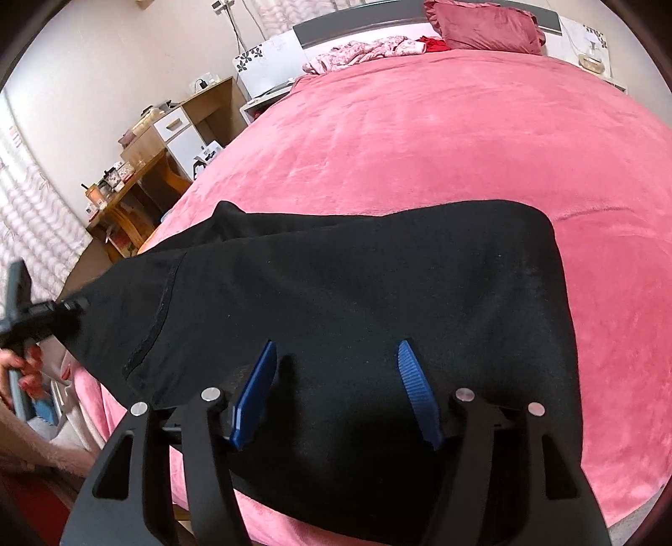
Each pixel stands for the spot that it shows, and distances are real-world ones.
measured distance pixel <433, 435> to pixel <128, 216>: 1.513 m
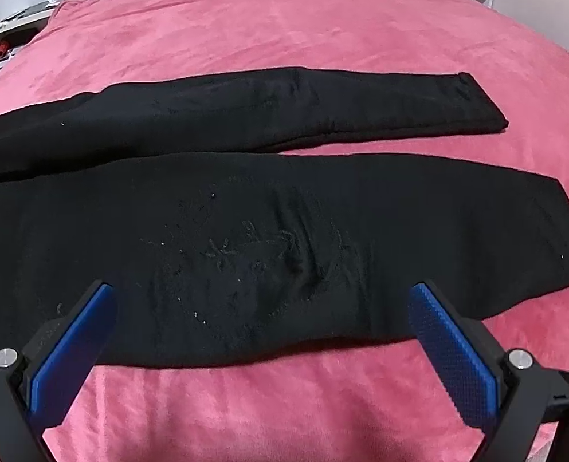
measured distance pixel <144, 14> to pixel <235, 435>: 0.922 m
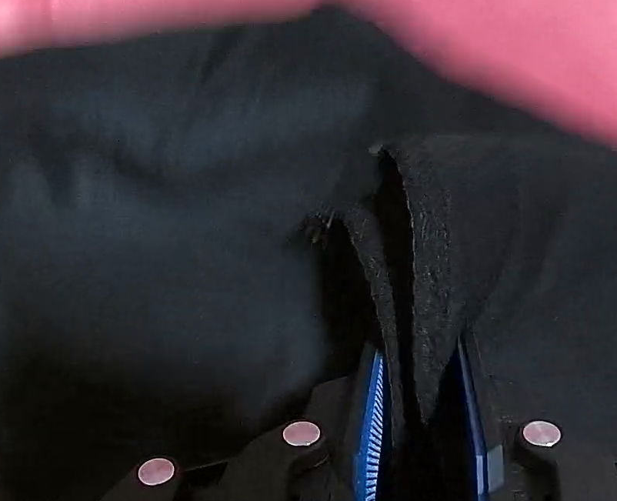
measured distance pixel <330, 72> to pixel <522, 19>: 0.162 m
